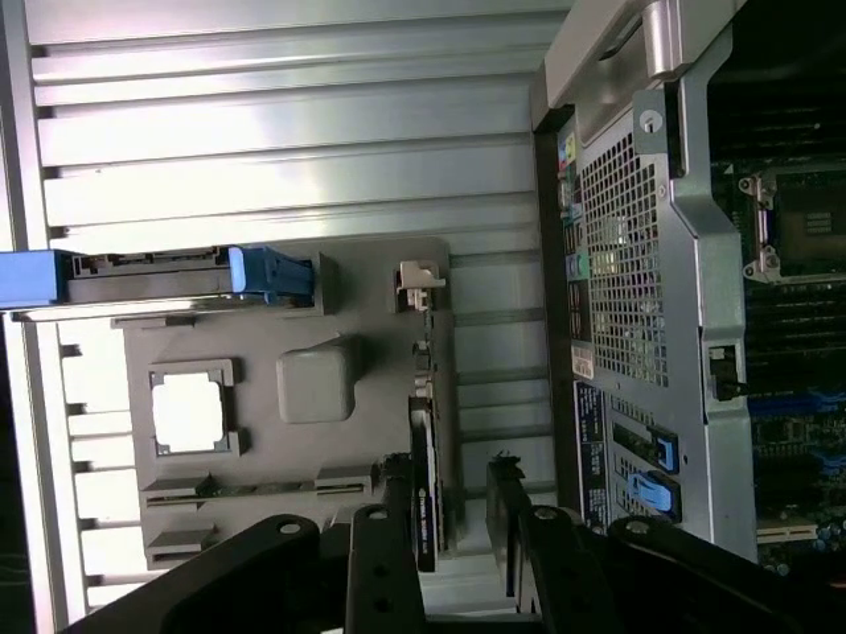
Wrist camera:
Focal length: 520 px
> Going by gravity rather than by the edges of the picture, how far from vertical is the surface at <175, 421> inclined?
87°.
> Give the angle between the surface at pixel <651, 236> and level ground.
90°.
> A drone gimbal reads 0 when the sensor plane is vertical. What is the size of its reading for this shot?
89°.
